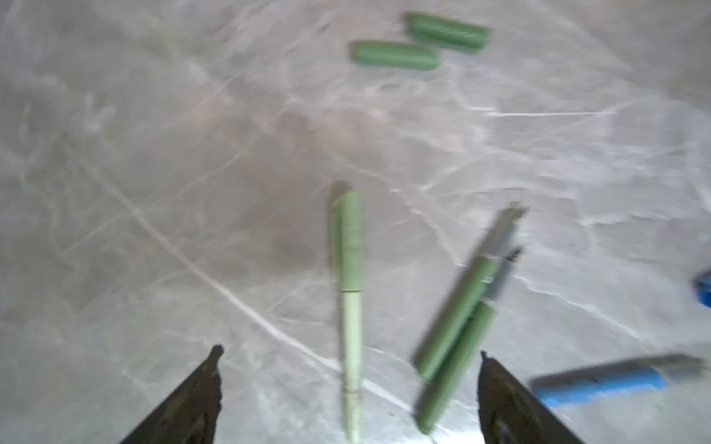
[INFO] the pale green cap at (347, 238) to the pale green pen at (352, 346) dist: 2.4 inches.
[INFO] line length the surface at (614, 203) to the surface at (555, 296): 3.1 inches.
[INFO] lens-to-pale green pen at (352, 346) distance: 7.5 inches.
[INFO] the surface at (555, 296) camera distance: 8.2 inches.
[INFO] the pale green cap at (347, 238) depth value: 7.7 inches.
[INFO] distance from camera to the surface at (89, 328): 7.2 inches.
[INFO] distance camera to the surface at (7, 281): 7.1 inches.
